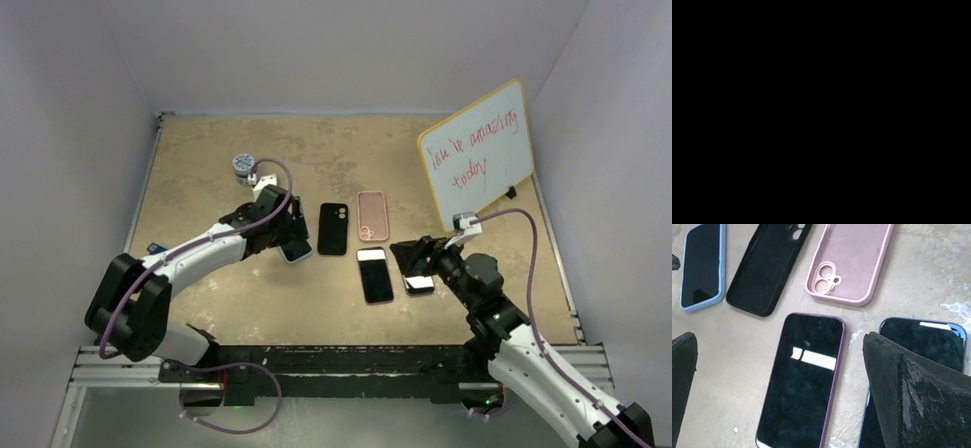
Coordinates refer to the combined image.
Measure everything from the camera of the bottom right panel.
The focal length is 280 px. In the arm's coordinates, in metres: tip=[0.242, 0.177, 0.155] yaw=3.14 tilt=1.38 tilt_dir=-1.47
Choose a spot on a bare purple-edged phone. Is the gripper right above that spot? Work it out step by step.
Bare purple-edged phone: pixel (804, 383)
Spot straight below the gripper: (855, 384)
Error right in the picture ≈ -0.048 m
Error up in the picture ≈ 0.005 m
Picture right, in the arm's axes = (cos(yaw), sin(yaw)) = (cos(3.14), sin(3.14)) = (-1.000, 0.002)
Picture up, in the arm's axes = (-sin(yaw), cos(yaw)) = (-0.002, -1.000)
Move = error right × picture right + error up × picture up = -0.048 × (-1.000, 0.002) + 0.005 × (-0.002, -1.000) = (0.048, -0.005) m
Target = tip + move = (0.242, 0.177) + (0.048, -0.005) = (0.290, 0.172) m
Length of the move = √(0.048² + (-0.005)²) = 0.048 m
Lined up (within 0.02 m)? 0.048 ≥ 0.02, so no
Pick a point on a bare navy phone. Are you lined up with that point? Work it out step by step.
Bare navy phone: pixel (927, 339)
Spot straight below the gripper: (855, 384)
Error right in the picture ≈ 0.069 m
Error up in the picture ≈ 0.030 m
Picture right, in the arm's axes = (cos(yaw), sin(yaw)) = (cos(3.14), sin(3.14)) = (-1.000, 0.002)
Picture up, in the arm's axes = (-sin(yaw), cos(yaw)) = (-0.002, -1.000)
Move = error right × picture right + error up × picture up = 0.069 × (-1.000, 0.002) + 0.030 × (-0.002, -1.000) = (-0.069, -0.030) m
Target = tip + move = (0.242, 0.177) + (-0.069, -0.030) = (0.173, 0.147) m
Length of the move = √((-0.069)² + (-0.030)²) = 0.075 m
Lined up (within 0.02 m)? 0.075 ≥ 0.02, so no
